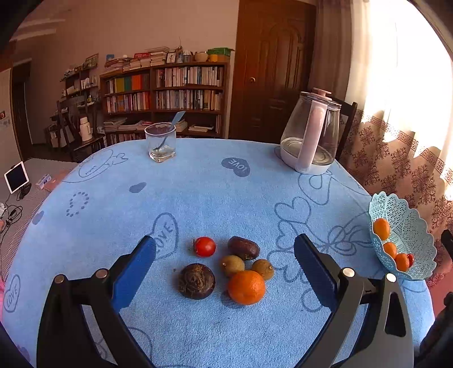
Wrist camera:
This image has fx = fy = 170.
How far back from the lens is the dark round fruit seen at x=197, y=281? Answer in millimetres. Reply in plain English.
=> From where the picture was taken, the dark round fruit seen at x=197, y=281 is about 158mm away.
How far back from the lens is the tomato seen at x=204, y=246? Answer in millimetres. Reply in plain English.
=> From where the picture was taken, the tomato seen at x=204, y=246 is about 198mm away.
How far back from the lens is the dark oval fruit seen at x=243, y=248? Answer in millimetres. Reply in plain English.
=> From where the picture was taken, the dark oval fruit seen at x=243, y=248 is about 191mm away.
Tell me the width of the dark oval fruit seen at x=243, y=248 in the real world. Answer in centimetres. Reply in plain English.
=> The dark oval fruit seen at x=243, y=248 measures 2.4cm across.
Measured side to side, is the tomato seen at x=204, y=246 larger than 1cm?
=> Yep
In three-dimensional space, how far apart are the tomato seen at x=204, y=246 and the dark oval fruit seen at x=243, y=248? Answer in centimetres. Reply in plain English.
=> Measured in 3D, the distance from the tomato seen at x=204, y=246 to the dark oval fruit seen at x=243, y=248 is 4.6cm.
